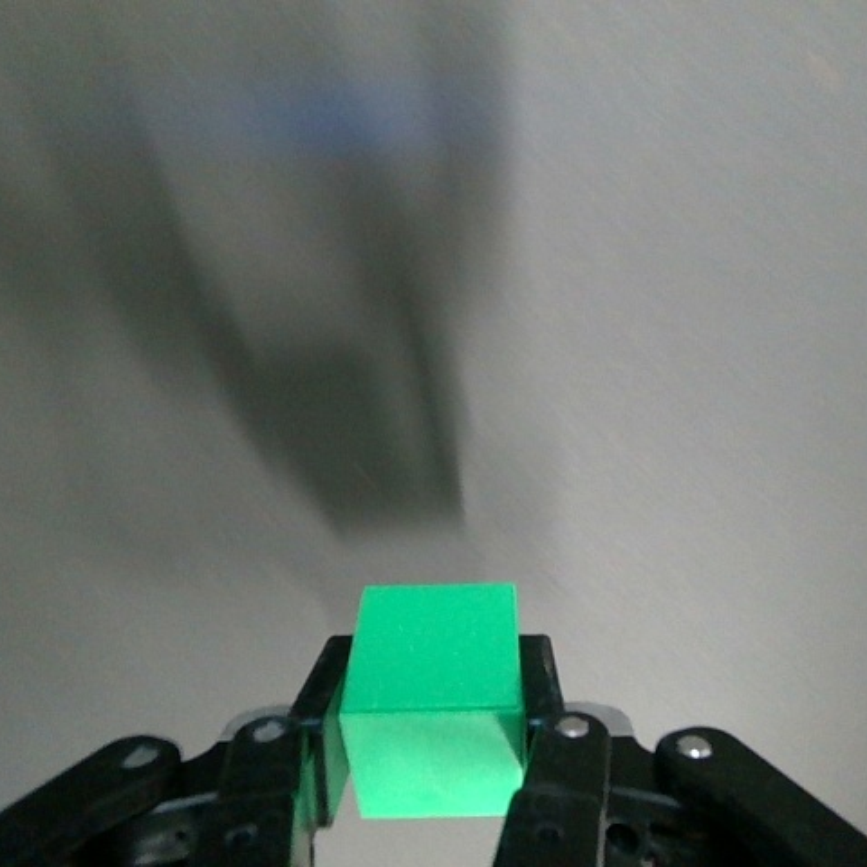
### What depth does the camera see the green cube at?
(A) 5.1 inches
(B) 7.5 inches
A

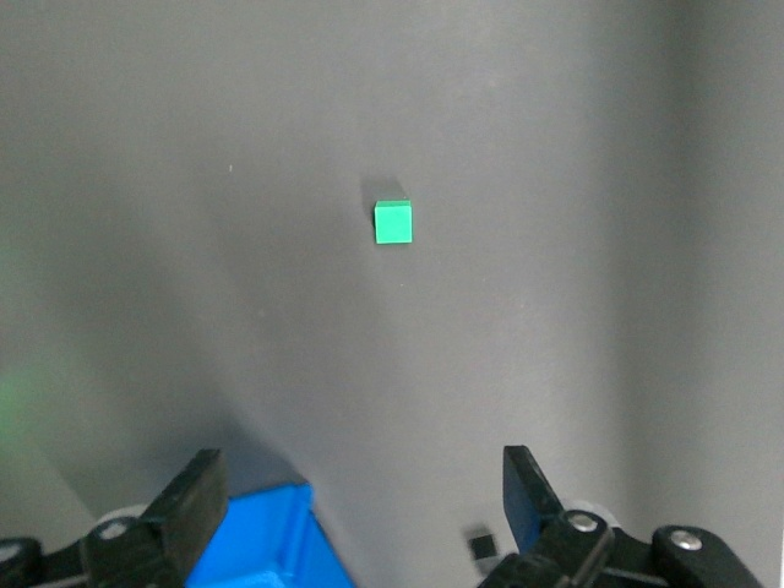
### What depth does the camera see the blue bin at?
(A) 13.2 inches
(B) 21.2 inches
B

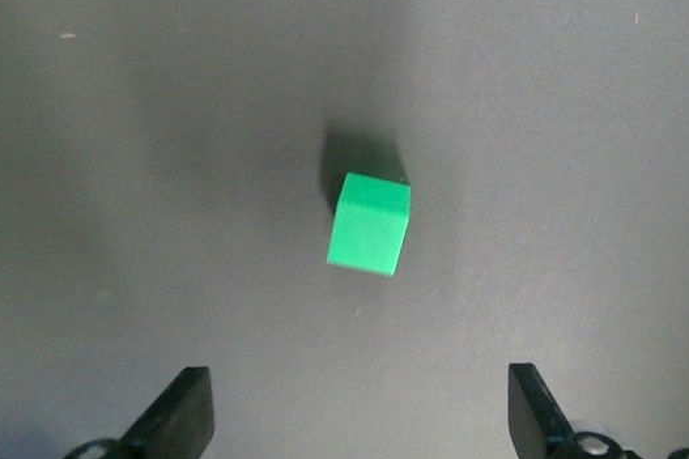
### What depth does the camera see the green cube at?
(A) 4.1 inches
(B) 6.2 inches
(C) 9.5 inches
C

